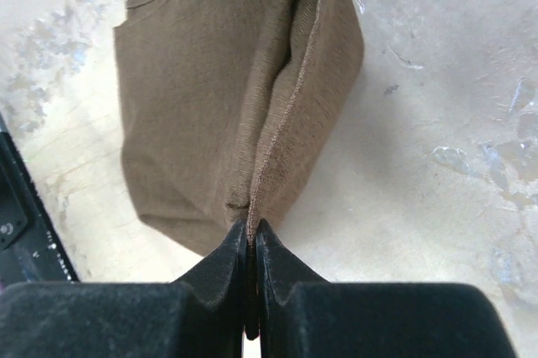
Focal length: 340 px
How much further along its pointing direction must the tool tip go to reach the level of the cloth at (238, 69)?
~0.156 m
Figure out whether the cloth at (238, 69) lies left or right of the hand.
left
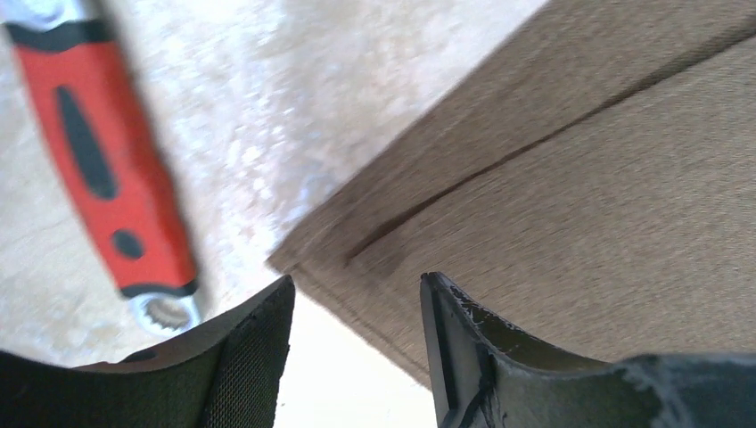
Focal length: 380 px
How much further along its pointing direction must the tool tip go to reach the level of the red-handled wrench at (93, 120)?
~0.028 m
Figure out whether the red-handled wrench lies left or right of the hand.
left
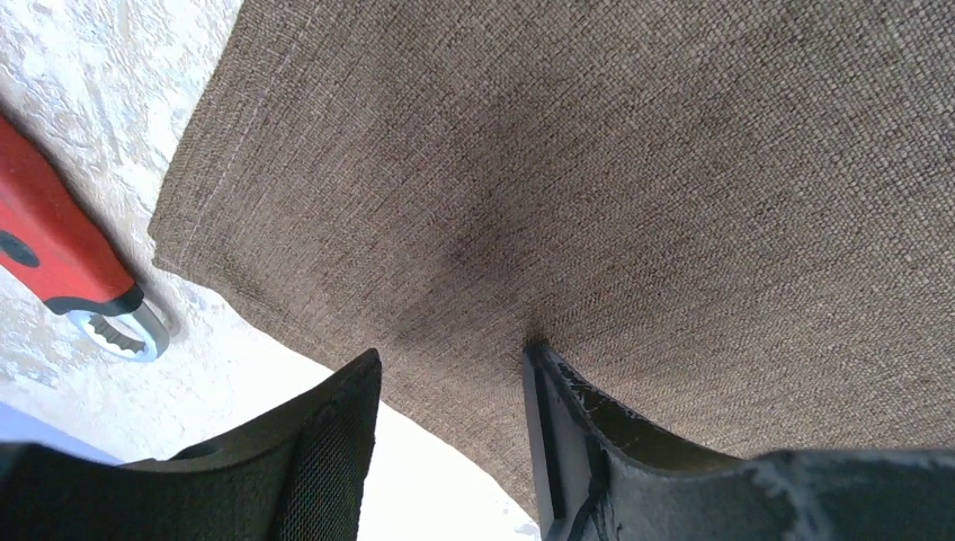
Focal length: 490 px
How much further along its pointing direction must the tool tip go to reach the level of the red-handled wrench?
~0.019 m
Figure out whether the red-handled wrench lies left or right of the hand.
left
